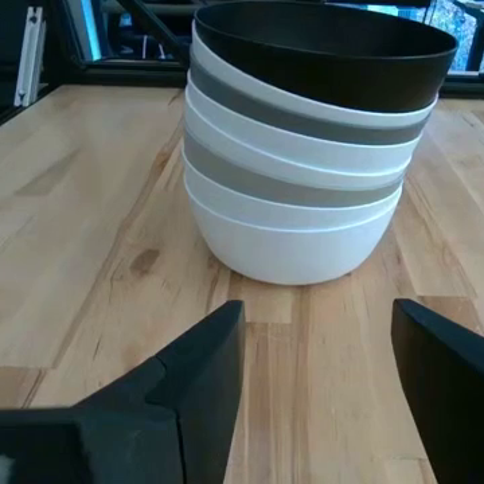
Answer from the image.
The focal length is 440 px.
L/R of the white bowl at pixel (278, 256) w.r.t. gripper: Left
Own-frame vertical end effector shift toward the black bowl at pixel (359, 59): Up
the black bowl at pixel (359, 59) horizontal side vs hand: Right
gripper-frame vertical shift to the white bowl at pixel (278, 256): Down: 2.0 inches
